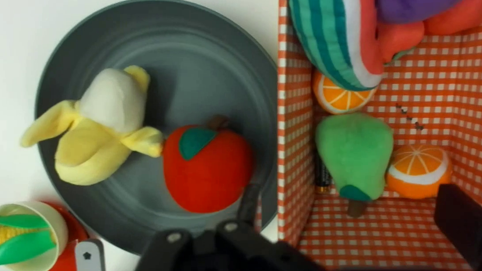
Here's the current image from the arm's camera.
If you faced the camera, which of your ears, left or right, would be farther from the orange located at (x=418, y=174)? right
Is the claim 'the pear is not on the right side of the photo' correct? no
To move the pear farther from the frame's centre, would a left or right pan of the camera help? left
